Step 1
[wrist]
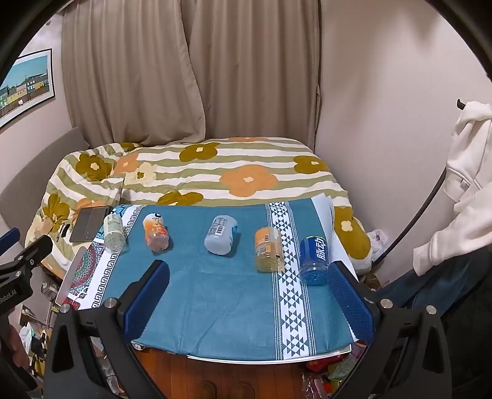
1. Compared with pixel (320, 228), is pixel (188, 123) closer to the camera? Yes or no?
No
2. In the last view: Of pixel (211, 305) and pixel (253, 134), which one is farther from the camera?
pixel (253, 134)
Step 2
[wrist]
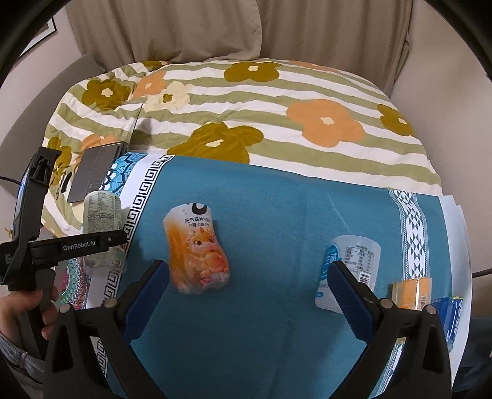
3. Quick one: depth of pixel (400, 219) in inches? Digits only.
8.9
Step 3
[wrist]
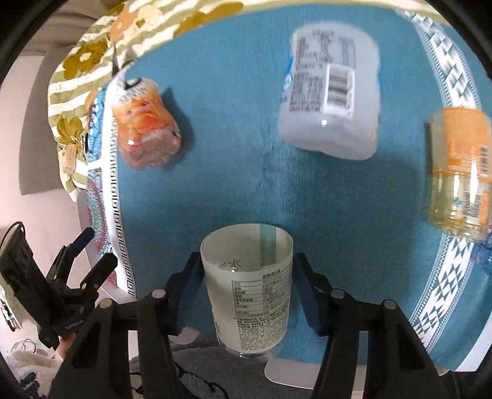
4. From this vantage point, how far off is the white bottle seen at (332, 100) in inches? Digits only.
2.6
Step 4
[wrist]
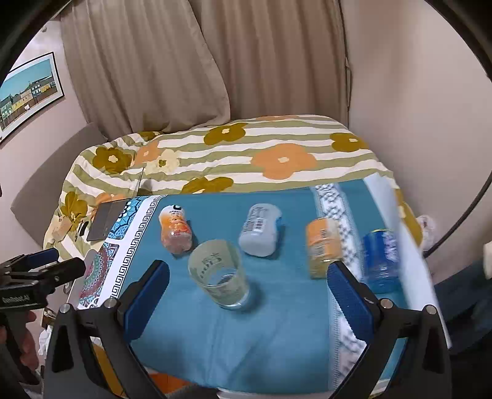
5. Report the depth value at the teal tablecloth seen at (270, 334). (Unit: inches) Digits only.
8.9
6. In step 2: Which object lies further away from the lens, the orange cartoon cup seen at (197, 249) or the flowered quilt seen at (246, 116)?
flowered quilt
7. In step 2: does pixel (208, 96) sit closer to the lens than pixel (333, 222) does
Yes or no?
No
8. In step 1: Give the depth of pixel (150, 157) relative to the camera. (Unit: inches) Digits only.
46.4
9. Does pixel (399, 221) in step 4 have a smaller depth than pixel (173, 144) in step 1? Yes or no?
Yes
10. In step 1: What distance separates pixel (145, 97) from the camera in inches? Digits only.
44.7
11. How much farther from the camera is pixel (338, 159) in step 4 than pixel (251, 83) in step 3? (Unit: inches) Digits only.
24.9
